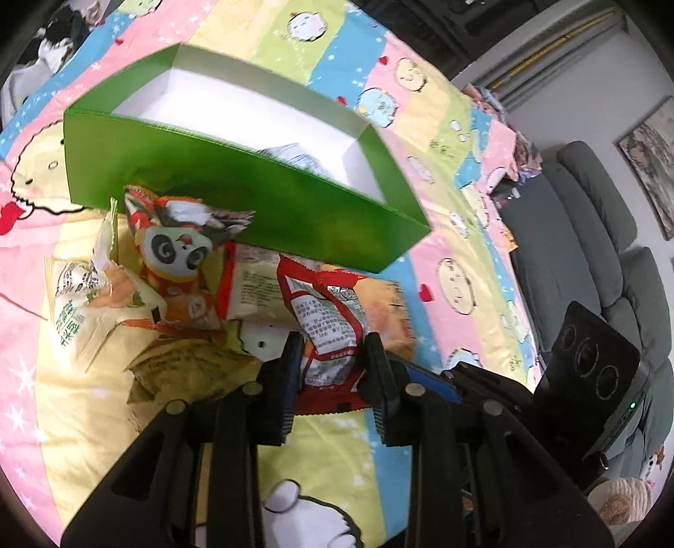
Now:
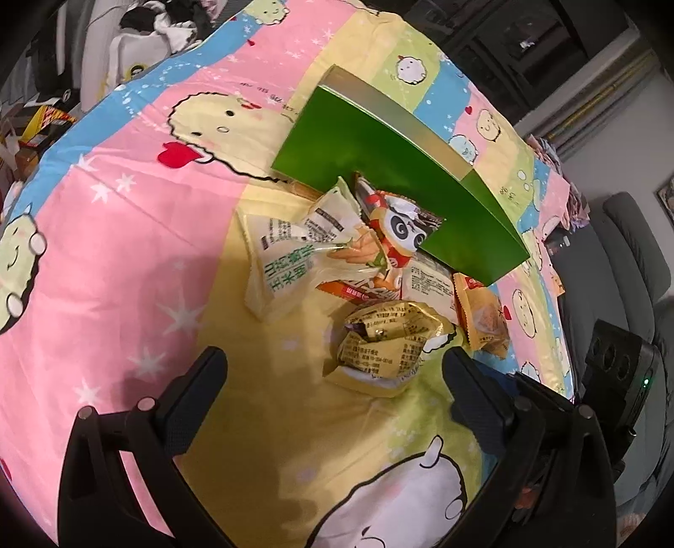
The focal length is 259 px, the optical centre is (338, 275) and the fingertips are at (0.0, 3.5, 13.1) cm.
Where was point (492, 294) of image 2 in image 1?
[382, 283]
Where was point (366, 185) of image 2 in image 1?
[130, 203]
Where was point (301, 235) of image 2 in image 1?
[78, 282]
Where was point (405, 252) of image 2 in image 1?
[179, 279]
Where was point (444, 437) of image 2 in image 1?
[300, 479]
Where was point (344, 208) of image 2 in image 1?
[101, 243]
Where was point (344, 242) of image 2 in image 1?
[97, 289]
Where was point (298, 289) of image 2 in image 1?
[89, 338]
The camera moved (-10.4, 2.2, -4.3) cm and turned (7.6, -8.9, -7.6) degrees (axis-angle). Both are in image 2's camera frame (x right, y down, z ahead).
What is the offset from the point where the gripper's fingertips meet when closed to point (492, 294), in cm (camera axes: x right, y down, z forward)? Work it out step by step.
Match in image 1: (382, 283)
Lens distortion: too large to triangulate
Depth by eye ≈ 24.9 cm
Right of the camera ≈ 17.1 cm
Down from the camera ≈ 2.0 cm
From the fingertips = (right, down, depth) − fingertips = (17.1, 2.0, 24.9) − (0.0, 3.5, 13.1) = (17.1, -1.5, 11.8) cm
Between the fingers? no
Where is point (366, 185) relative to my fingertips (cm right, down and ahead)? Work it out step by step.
Match in image 1: (130, 203)
Lens distortion: too large to triangulate
Depth by eye ≈ 16.0 cm
Right of the camera ≈ 1.9 cm
Down from the camera ≈ -5.9 cm
From the fingertips = (right, down, depth) − fingertips = (1.9, -5.9, 16.0) − (0.0, 3.5, 13.1) = (1.9, -9.4, 2.9) cm
Between the fingers? no
